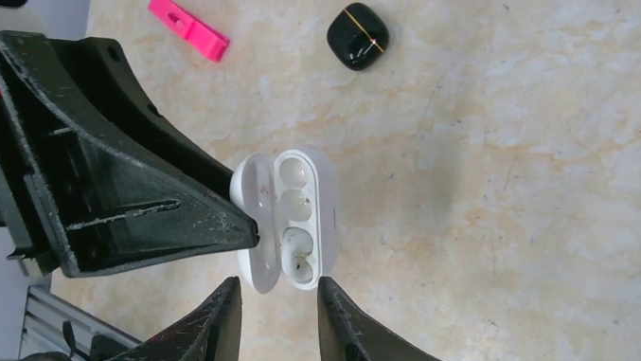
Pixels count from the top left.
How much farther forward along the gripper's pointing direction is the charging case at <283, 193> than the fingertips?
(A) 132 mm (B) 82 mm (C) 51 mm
C
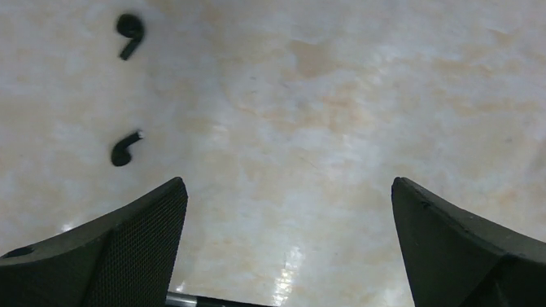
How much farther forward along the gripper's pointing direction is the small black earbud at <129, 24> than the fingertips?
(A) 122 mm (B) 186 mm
A
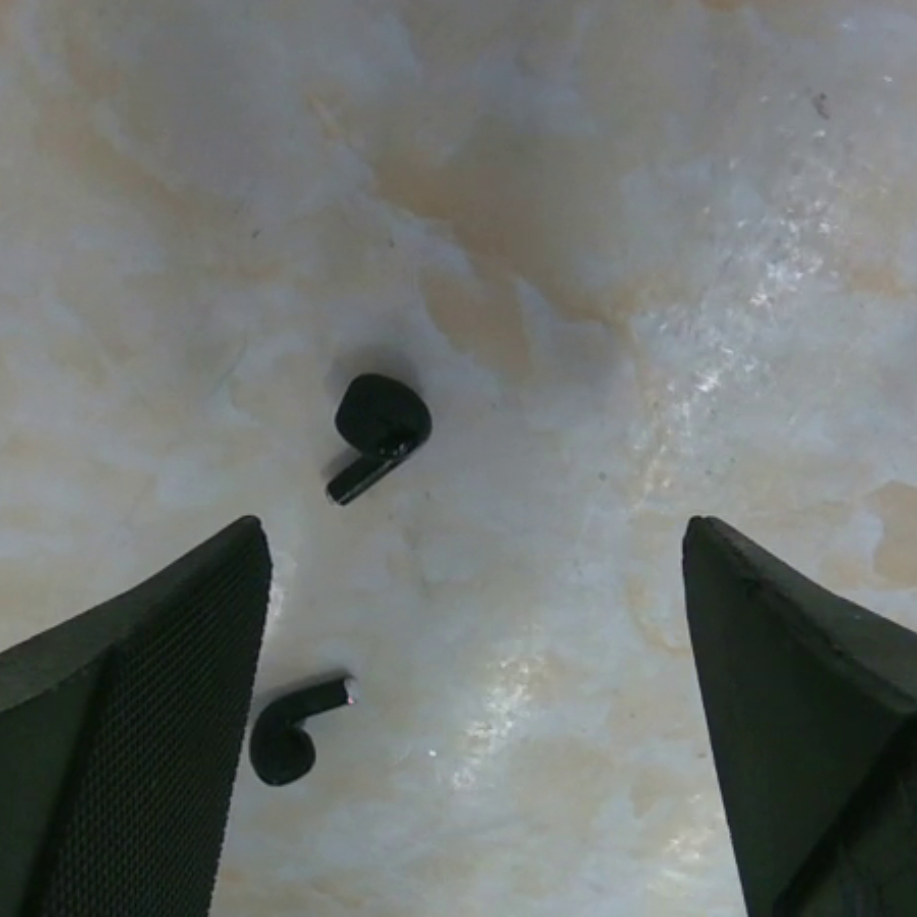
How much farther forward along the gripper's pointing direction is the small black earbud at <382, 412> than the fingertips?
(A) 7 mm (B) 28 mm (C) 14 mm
B
